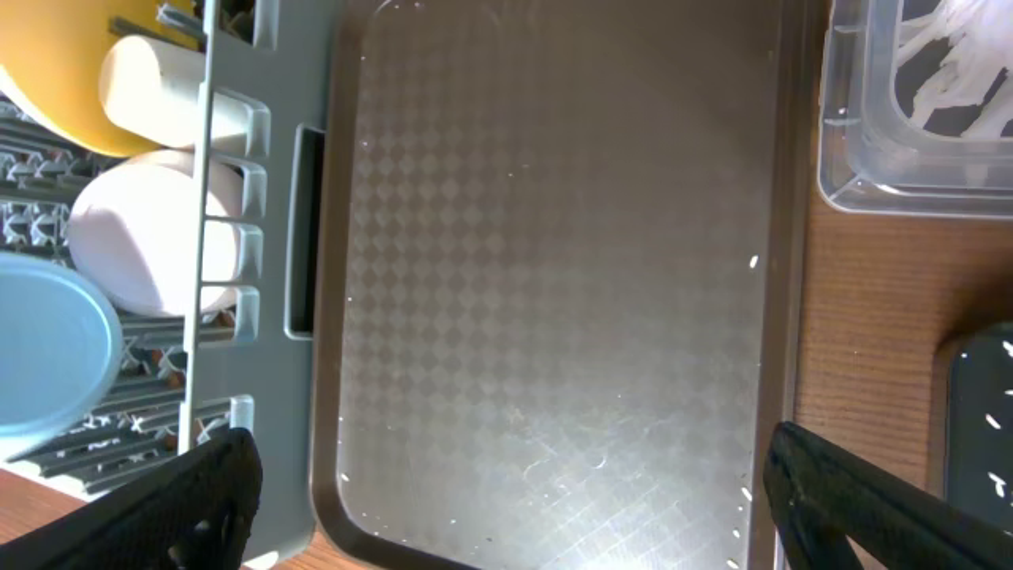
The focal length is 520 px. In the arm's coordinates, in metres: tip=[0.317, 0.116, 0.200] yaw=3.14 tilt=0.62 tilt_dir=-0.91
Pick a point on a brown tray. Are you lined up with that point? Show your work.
Brown tray: pixel (567, 167)
Going straight down, the gripper lands at: (655, 364)
Offset right in the image ~ -0.049 m
Offset up in the image ~ 0.115 m
Image right, in the arm's axes = (cos(yaw), sin(yaw)) = (cos(3.14), sin(3.14)) = (-1.000, 0.002)
Image up, in the arm's axes = (-sin(yaw), cos(yaw)) = (-0.002, -1.000)
Move = offset right * image right + offset up * image up = -0.049 * (-1.000, 0.002) + 0.115 * (-0.002, -1.000) = (0.049, -0.115) m
Goal = tip + move = (0.317, 0.116) + (0.049, -0.115) = (0.366, 0.001) m
Length of the move = sqrt(0.049**2 + (-0.115)**2) = 0.125 m
Lined up (within 0.02 m)? 0.125 >= 0.02, so no
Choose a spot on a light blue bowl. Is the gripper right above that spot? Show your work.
Light blue bowl: pixel (51, 306)
Going straight down, the gripper lands at: (655, 364)
Offset right in the image ~ -0.313 m
Offset up in the image ~ 0.031 m
Image right, in the arm's axes = (cos(yaw), sin(yaw)) = (cos(3.14), sin(3.14)) = (-1.000, 0.002)
Image up, in the arm's axes = (-sin(yaw), cos(yaw)) = (-0.002, -1.000)
Move = offset right * image right + offset up * image up = -0.313 * (-1.000, 0.002) + 0.031 * (-0.002, -1.000) = (0.313, -0.032) m
Goal = tip + move = (0.317, 0.116) + (0.313, -0.032) = (0.630, 0.084) m
Length of the move = sqrt(0.313**2 + (-0.032)**2) = 0.315 m
Lined up (within 0.02 m)? 0.315 >= 0.02, so no
